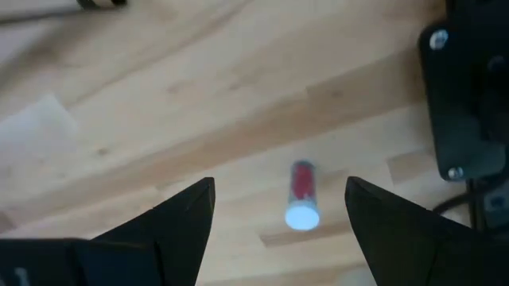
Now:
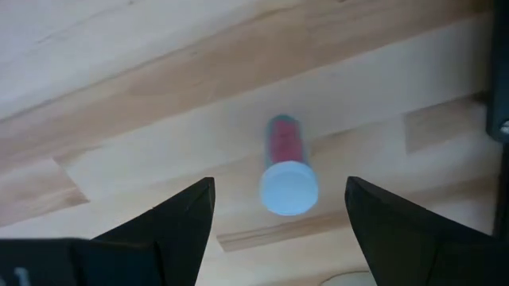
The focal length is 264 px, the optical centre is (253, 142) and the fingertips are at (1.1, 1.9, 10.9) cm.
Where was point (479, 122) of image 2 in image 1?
[436, 165]
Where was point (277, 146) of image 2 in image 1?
[296, 183]
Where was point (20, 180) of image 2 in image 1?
[134, 199]
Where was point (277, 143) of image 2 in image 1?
[296, 180]
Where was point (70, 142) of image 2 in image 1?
[166, 177]
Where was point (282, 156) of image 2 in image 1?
[299, 190]
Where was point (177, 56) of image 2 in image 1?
[231, 128]
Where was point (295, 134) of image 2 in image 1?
[308, 178]
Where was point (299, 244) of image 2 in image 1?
[317, 243]
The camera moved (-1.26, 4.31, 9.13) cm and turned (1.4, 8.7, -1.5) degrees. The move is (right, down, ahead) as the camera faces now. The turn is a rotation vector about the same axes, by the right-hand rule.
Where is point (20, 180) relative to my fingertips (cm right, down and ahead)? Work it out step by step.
In image 1: (134, 199)
Lens distortion: small
Corrected for the turn = (134, 199) rotated by (-1.4, -8.7, 1.5) degrees = (79, 207)
Disparity in x = 79 - 20 = 59 px
Pixels from centre = 79 - 253 = -174 px
Depth = (focal length * move right - pixels from centre * move ahead) / disparity = (264 * (-1.26) - (-174) * 9.13) / 59 = (-332.64 - (-1588.62)) / 59 = 1255.98 / 59 = 21.3 cm
Right of the camera: about -19.1 cm
Down from the camera: about 3.1 cm
From the fingertips = (right, down, depth) - fingertips = (-19.1, 3.1, 21.3) - (1.1, 1.9, 10.9) = (-20.2, 1.2, 10.4) cm
Between the fingers? no
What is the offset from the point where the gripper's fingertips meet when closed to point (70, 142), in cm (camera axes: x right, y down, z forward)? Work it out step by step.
In image 1: (166, 177)
Lens distortion: small
Corrected for the turn = (166, 177) rotated by (-1.4, -8.7, 1.5) degrees = (117, 183)
Disparity in x = 117 - 70 = 47 px
Pixels from centre = 117 - 253 = -136 px
Depth = (focal length * move right - pixels from centre * move ahead) / disparity = (264 * (-1.26) - (-136) * 9.13) / 47 = (-332.64 - (-1241.68)) / 47 = 909.04 / 47 = 19.3 cm
Right of the camera: about -13.6 cm
Down from the camera: about 0.0 cm
From the fingertips = (right, down, depth) - fingertips = (-13.6, 0.0, 19.3) - (1.1, 1.9, 10.9) = (-14.7, -1.9, 8.4) cm
Between the fingers? no
